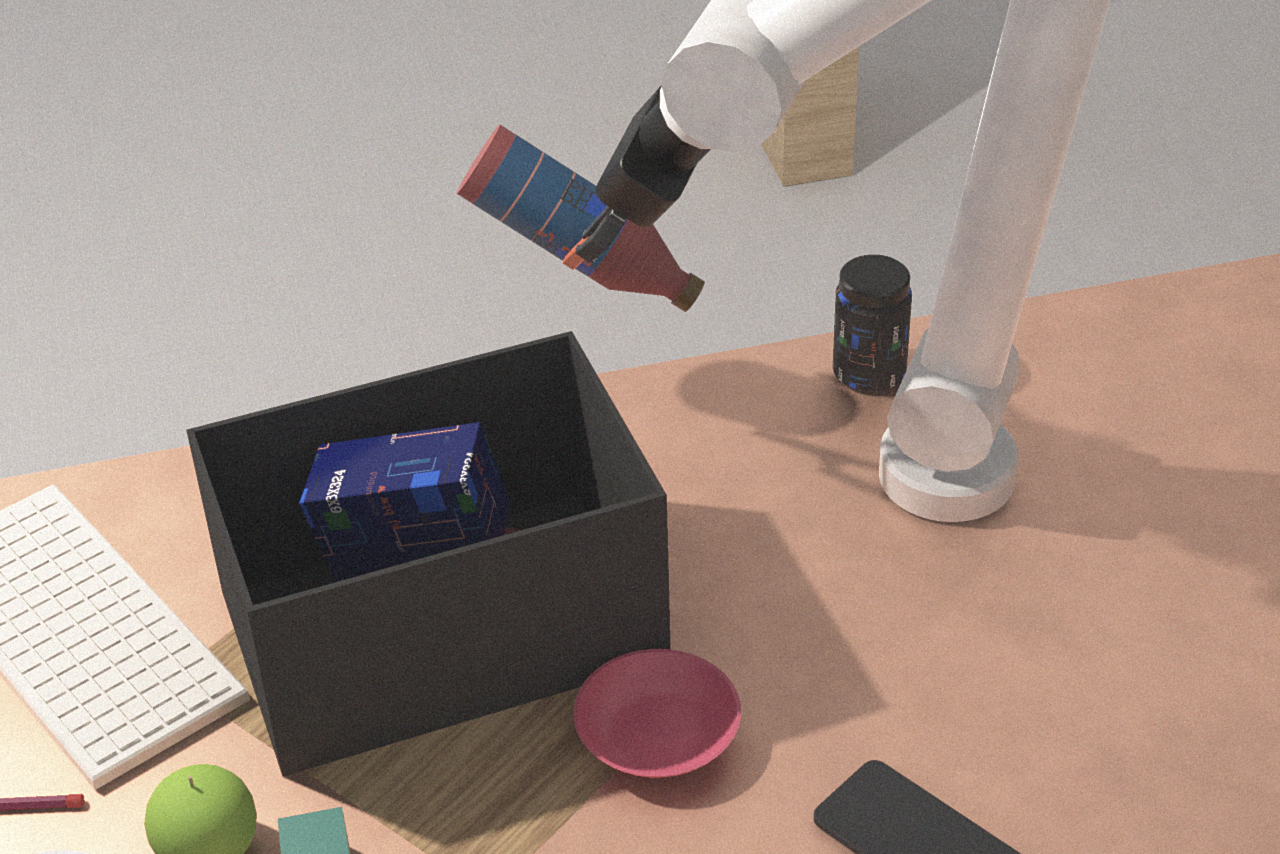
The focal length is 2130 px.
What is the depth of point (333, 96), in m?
3.957
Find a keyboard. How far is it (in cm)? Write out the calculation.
Pixel: (98, 644)
Opposite edges: (16, 694), (148, 586)
Size in pixels = sqrt((148 - 16)^2 + (694 - 586)^2) = 171 px
Physical size ≈ 13.3 cm
Distance = focal length * physical size / size in pixels = 2130 * 13.3 / 171 = 165.7 cm
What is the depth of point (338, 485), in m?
1.545
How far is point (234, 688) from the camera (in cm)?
157.8
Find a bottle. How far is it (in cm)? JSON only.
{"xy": [565, 216], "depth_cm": 168.6}
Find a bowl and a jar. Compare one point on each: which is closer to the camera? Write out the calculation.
Bowl: at (657, 712), depth ≈ 156.3 cm
Jar: at (872, 323), depth ≈ 177.9 cm
Compare the depths: 156.3 < 177.9
Closer to the camera: bowl
